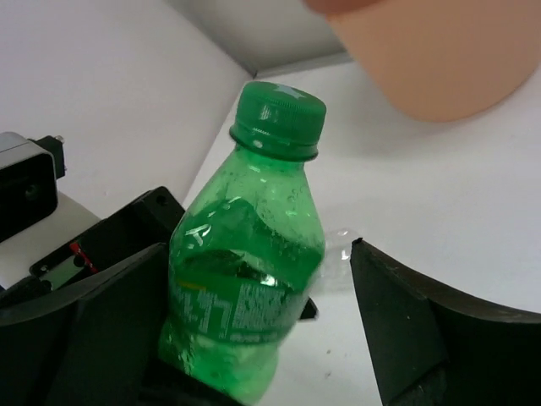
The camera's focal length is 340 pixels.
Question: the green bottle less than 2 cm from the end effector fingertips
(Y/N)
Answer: N.

